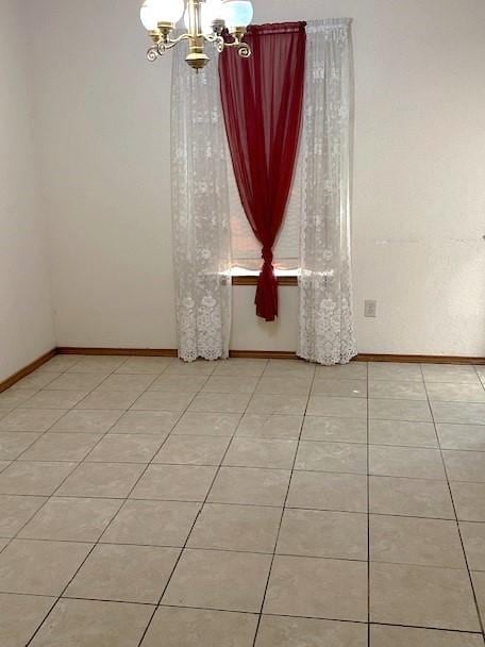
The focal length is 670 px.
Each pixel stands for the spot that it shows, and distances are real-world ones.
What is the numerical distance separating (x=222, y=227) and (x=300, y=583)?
2660mm

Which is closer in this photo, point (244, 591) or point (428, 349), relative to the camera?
point (244, 591)

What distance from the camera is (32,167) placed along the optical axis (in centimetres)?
447

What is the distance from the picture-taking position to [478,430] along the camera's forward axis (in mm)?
3365

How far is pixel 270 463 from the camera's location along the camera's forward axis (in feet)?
10.0

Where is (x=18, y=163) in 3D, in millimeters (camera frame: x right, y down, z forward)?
(-1447, -1035, 4301)

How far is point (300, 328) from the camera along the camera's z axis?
4.46 meters

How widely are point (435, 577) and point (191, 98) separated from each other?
3.17m

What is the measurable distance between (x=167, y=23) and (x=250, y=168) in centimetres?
182

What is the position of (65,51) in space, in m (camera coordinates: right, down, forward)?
(-1.15, -1.77, 4.33)

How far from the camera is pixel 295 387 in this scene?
4.04 meters

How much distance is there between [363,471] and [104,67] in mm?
3039

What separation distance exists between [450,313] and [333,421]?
136 cm

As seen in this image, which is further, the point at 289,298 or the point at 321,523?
the point at 289,298

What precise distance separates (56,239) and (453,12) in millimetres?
2938

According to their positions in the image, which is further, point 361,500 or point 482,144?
point 482,144

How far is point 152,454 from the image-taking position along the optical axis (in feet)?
10.4

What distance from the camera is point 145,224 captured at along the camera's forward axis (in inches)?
179

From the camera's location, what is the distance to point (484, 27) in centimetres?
391

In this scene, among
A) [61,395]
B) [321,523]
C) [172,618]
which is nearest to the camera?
[172,618]

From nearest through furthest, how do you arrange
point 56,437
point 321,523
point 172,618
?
point 172,618, point 321,523, point 56,437

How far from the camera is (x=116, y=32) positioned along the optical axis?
13.9 feet

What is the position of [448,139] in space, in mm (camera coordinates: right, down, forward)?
(1266, -1129, 4094)
